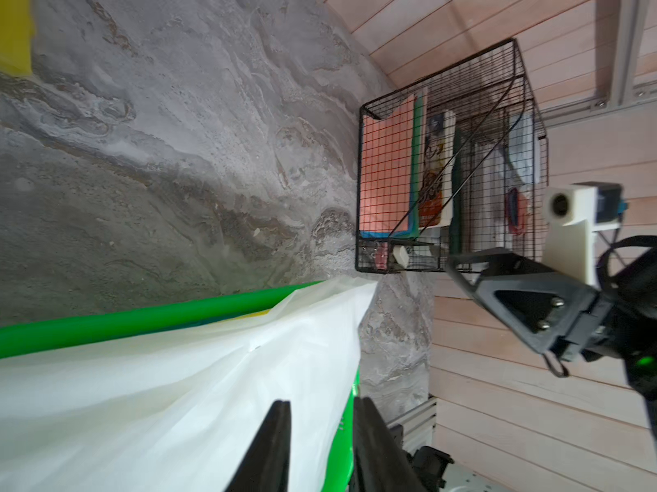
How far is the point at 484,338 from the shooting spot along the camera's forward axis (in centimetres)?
74.6

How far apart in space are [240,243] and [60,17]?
0.24m

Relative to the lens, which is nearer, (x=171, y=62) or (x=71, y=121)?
(x=71, y=121)

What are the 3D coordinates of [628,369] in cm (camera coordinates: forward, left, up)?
(25.8, -27.7, -10.6)

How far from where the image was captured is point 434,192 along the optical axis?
51.1cm

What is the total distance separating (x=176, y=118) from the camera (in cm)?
29.6

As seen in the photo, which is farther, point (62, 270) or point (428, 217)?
point (428, 217)

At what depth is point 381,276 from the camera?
584 mm

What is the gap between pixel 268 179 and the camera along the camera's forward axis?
0.38 meters

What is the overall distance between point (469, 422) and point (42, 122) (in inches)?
38.93

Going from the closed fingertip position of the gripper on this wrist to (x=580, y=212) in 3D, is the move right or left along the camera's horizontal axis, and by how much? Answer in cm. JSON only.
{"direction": "right", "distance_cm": 20.7}

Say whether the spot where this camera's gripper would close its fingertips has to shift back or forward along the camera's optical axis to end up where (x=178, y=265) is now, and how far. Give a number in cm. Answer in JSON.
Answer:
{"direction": "forward", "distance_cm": 20.0}

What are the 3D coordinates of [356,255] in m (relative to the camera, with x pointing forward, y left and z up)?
(0.519, -0.051, -0.017)

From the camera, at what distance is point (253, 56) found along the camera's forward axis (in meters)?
0.36

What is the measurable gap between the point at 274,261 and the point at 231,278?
67 millimetres

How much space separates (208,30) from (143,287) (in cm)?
28.2

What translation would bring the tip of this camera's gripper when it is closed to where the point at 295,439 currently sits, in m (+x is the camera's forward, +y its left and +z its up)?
(0.142, 0.027, -0.105)

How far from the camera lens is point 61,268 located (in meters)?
0.23

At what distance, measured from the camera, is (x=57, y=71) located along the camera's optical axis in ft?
0.75

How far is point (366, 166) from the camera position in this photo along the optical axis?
1.688 ft

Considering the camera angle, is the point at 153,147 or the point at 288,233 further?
the point at 288,233

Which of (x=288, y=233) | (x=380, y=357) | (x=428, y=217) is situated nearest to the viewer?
(x=288, y=233)

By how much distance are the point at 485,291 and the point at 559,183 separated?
667 mm

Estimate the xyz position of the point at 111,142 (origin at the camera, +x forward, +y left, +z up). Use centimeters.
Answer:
(25.5, 20.3, 9.1)

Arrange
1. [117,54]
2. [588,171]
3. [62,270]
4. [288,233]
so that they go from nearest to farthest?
[62,270] → [117,54] → [288,233] → [588,171]

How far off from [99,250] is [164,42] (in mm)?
212

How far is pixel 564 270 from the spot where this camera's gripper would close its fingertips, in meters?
0.26
